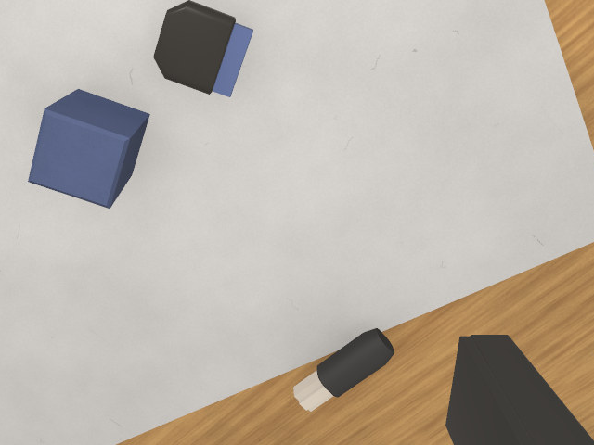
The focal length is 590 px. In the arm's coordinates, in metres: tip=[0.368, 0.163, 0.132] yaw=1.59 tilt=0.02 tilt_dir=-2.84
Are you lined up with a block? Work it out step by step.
Block: pixel (87, 147)
Spot straight below the gripper: (232, 165)
Offset right in the image ≈ -0.046 m
Offset up in the image ≈ 0.019 m
Image right, in the arm's axes = (cos(yaw), sin(yaw)) = (cos(1.59), sin(1.59)) = (-0.019, 1.000)
Image up, in the arm's axes = (-sin(yaw), cos(yaw)) = (-1.000, -0.019)
Move = offset right · image right + offset up · image up = -0.046 · (-0.019, 1.000) + 0.019 · (-1.000, -0.019) = (-0.018, -0.046) m
Goal = tip + move = (0.368, 0.163) + (-0.018, -0.046) = (0.350, 0.117) m
Length of the move = √((-0.018)² + (-0.046)²) = 0.049 m
Lined up (within 0.02 m)? 0.049 ≥ 0.02, so no
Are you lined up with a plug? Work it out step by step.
Plug: pixel (201, 48)
Spot straight below the gripper: (232, 165)
Offset right in the image ≈ -0.010 m
Offset up in the image ≈ 0.046 m
Image right, in the arm's axes = (cos(yaw), sin(yaw)) = (cos(1.59), sin(1.59)) = (-0.019, 1.000)
Image up, in the arm's axes = (-sin(yaw), cos(yaw)) = (-1.000, -0.019)
Move = offset right · image right + offset up · image up = -0.010 · (-0.019, 1.000) + 0.046 · (-1.000, -0.019) = (-0.046, -0.011) m
Goal = tip + move = (0.368, 0.163) + (-0.046, -0.011) = (0.322, 0.152) m
Length of the move = √((-0.046)² + (-0.011)²) = 0.047 m
Lined up (within 0.02 m)? 0.047 ≥ 0.02, so no
